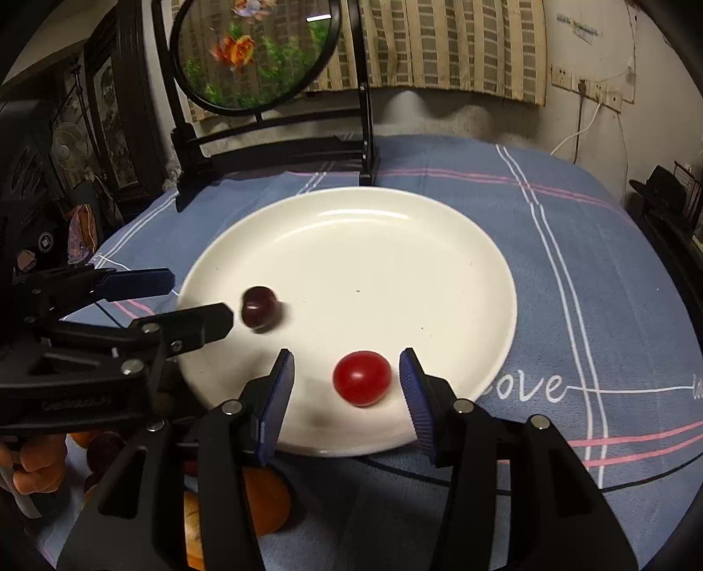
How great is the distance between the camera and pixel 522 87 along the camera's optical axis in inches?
20.68

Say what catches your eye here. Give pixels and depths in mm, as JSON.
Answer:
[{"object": "round white ceramic plate", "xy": [396, 246], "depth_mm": 239}]

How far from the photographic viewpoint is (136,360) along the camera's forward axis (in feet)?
0.210

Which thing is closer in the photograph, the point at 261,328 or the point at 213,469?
the point at 213,469

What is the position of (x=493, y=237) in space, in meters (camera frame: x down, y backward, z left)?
(-0.048, -0.234, -0.142)

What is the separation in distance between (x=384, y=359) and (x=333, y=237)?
0.497 ft

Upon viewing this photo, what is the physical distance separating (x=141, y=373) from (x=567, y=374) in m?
0.223

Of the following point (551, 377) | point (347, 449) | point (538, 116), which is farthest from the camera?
point (538, 116)

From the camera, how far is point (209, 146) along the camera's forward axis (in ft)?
3.625

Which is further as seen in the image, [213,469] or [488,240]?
[488,240]

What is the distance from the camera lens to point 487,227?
24.6 cm

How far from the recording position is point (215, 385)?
14.5 cm

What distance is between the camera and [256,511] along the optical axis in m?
0.088

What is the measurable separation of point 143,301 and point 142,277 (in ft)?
0.445

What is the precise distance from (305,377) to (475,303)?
0.423 ft

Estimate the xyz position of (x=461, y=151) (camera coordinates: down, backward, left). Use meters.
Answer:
(-0.230, -0.390, -0.193)

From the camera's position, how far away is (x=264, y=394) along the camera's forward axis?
3.28 inches

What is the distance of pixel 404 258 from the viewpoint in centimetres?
22.9
